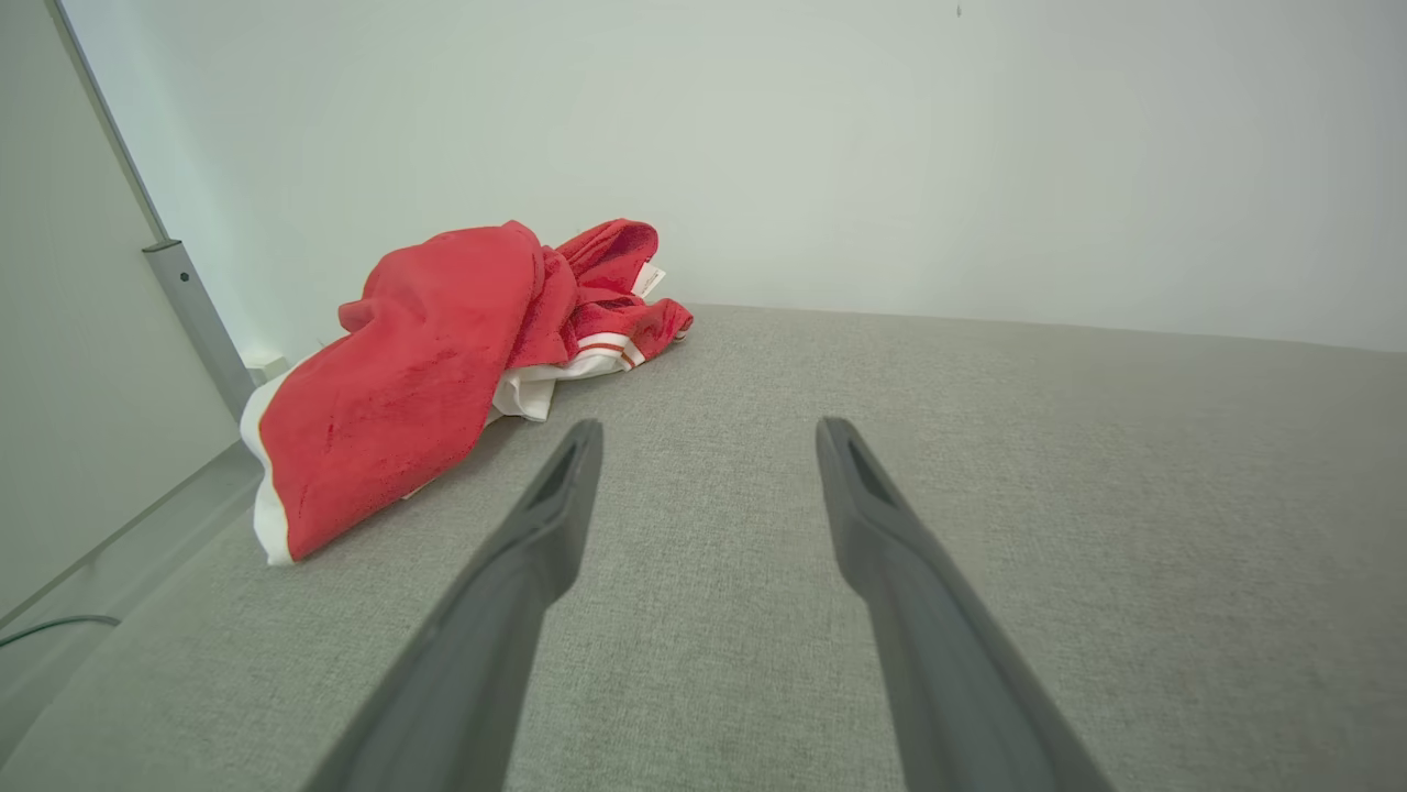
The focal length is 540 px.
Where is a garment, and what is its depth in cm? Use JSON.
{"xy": [490, 315], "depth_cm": 30.2}
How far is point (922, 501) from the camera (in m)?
0.26
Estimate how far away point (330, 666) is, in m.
0.22
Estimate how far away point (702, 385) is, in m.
0.37
